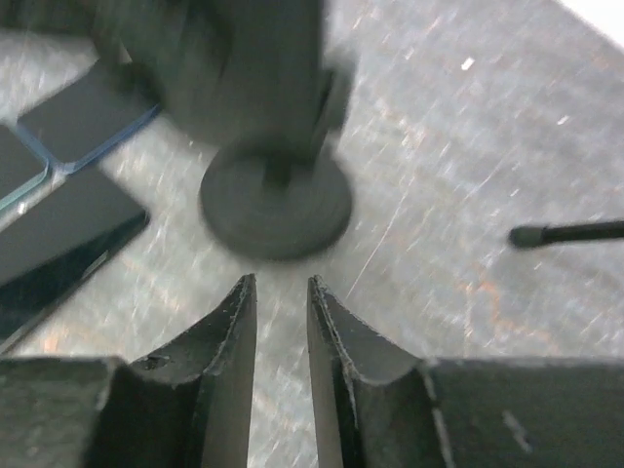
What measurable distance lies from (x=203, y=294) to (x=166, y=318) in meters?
0.029

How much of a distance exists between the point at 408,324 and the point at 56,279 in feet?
0.802

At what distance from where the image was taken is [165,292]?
28.7 centimetres

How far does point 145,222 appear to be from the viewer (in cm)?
30.2

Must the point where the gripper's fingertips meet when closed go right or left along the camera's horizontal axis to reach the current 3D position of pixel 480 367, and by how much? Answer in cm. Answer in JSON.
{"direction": "right", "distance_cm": 2.5}

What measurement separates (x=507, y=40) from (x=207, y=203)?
1.096 feet

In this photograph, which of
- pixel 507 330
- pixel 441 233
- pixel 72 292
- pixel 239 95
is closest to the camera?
pixel 239 95

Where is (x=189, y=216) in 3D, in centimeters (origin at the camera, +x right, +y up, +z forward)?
(-9.2, 1.3, 31.1)

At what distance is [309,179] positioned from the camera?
1.044 ft

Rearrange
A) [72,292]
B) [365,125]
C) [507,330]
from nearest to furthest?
[72,292]
[507,330]
[365,125]

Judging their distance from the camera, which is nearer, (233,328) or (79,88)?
(233,328)

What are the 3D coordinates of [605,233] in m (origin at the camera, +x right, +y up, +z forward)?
(0.185, 0.000, 0.275)

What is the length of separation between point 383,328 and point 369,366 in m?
0.230

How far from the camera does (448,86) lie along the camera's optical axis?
389mm

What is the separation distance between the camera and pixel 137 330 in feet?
0.904

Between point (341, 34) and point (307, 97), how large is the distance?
32.9 cm

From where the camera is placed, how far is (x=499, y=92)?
0.393 meters

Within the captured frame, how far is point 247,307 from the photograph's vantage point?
0.120 metres

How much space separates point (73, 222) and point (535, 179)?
36.4cm

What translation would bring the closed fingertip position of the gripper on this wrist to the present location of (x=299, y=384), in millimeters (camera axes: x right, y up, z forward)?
(2, -81, 125)

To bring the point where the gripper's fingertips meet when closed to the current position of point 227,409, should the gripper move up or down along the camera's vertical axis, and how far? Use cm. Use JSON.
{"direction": "down", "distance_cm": 1.9}

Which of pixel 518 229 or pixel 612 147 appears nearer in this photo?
pixel 518 229

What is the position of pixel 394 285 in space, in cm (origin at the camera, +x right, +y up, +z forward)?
(5.9, -3.7, 30.8)

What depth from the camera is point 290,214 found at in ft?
1.005

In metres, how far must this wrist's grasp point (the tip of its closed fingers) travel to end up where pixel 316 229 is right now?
0.159

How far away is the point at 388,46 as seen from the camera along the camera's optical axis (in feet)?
1.316
